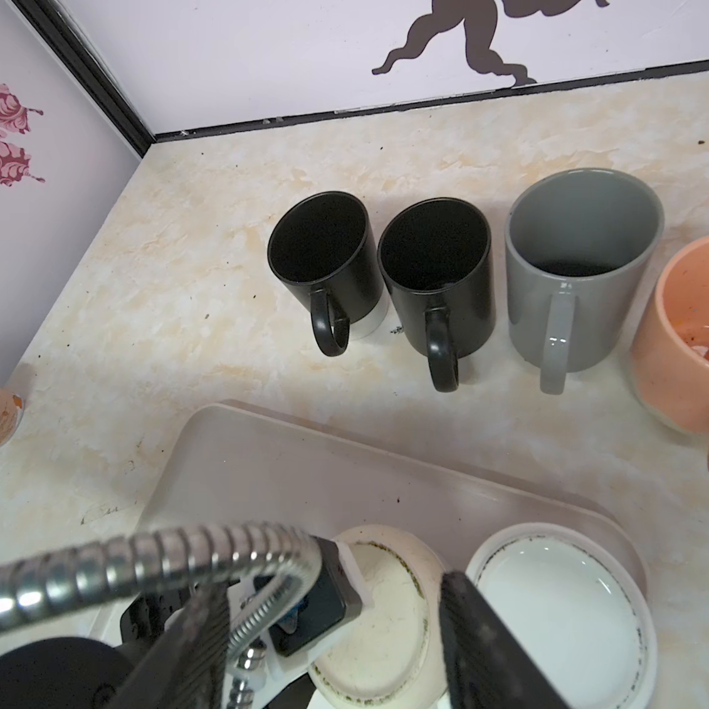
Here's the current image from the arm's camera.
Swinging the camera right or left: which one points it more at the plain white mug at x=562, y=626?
right
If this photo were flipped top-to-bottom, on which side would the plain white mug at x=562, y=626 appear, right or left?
right
